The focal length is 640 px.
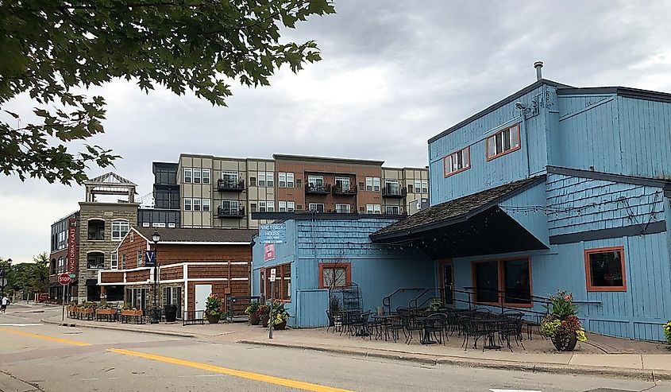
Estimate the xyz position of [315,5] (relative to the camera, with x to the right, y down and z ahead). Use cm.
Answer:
(-18, -169, 570)

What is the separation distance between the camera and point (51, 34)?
5422mm

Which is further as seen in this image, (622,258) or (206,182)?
(206,182)

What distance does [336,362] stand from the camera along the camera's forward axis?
14633mm

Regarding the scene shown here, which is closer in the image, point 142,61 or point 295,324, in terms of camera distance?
point 142,61

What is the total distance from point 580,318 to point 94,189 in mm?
58949

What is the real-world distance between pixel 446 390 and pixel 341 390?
1.71 metres

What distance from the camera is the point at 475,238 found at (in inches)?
851

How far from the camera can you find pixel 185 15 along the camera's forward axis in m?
5.73

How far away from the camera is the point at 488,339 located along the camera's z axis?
17297mm

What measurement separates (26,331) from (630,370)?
2738 cm

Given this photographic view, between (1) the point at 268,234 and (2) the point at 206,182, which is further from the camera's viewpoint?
(2) the point at 206,182

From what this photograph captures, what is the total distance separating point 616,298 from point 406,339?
566 cm

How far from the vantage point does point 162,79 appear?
21.8 ft

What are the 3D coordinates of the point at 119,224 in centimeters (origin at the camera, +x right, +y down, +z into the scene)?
(-2247, 297, 6700)

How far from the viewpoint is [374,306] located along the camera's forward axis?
2488 centimetres

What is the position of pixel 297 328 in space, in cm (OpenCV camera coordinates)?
(-142, 495, 2403)

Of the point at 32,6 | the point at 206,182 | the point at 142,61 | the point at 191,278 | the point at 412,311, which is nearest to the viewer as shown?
the point at 32,6

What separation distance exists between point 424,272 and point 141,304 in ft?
67.7

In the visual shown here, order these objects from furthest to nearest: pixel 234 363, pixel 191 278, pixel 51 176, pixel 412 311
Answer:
1. pixel 191 278
2. pixel 412 311
3. pixel 234 363
4. pixel 51 176

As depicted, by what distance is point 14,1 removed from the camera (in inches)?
205

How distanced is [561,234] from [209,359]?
34.2 feet

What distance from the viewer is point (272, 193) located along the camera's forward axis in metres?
72.5
